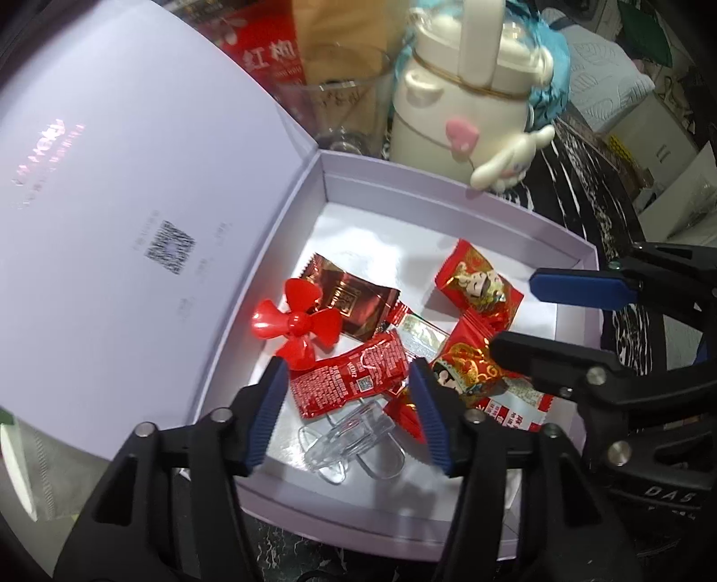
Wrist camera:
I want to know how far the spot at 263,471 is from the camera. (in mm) 151
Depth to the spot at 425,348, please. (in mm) 169
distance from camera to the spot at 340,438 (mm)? 160
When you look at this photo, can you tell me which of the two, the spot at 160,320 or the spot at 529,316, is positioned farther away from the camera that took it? spot at 529,316
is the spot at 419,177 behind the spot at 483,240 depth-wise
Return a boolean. False
